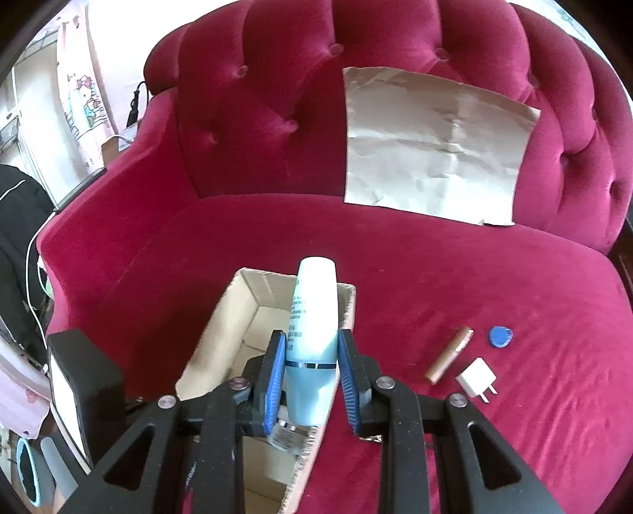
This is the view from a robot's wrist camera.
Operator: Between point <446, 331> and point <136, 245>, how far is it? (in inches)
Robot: My estimate is 22.5 in.
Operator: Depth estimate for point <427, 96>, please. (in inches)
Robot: Its depth is about 9.7 in.
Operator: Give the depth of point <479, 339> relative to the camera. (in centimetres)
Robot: Depth: 22.1 cm.
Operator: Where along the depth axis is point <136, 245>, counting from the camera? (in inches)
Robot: Point <136, 245> sits about 16.5 in away.
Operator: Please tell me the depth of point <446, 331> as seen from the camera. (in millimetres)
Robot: Estimated at 237 mm.
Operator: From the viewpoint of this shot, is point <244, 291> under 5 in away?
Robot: No.
